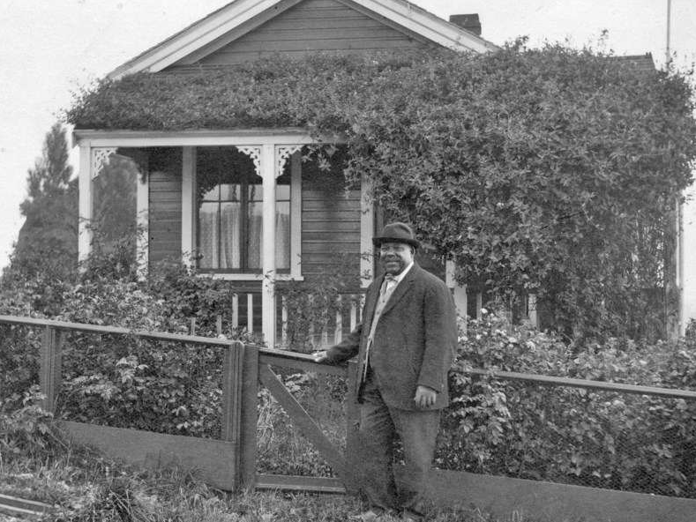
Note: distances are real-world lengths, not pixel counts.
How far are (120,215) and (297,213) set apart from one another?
59.8 feet

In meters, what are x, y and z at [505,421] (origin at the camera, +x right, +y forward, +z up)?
(1.09, 5.04, -1.12)

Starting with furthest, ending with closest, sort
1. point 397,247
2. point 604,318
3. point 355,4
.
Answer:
1. point 355,4
2. point 604,318
3. point 397,247

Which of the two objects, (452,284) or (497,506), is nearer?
(497,506)

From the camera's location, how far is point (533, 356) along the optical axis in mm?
5467

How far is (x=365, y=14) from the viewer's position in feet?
37.2

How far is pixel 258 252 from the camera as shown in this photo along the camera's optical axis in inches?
465

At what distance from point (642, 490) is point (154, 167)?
9.31m

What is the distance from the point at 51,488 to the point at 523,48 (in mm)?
7978

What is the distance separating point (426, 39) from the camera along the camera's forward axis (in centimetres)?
1105

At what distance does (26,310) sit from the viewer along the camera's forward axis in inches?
262

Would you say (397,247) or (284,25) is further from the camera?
(284,25)

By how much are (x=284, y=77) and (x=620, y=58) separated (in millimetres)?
4691

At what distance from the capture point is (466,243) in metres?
8.74

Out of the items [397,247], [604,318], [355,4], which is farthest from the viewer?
[355,4]

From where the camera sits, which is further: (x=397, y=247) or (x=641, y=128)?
(x=641, y=128)

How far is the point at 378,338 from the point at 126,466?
2.21 meters

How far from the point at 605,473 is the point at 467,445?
0.98m

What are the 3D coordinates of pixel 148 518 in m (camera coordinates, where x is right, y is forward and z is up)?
(-1.26, 4.64, -1.63)

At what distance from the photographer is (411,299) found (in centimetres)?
491

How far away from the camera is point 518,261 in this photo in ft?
27.6

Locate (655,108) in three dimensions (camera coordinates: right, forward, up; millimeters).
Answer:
(3889, 9021, 1934)

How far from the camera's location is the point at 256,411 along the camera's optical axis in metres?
5.46
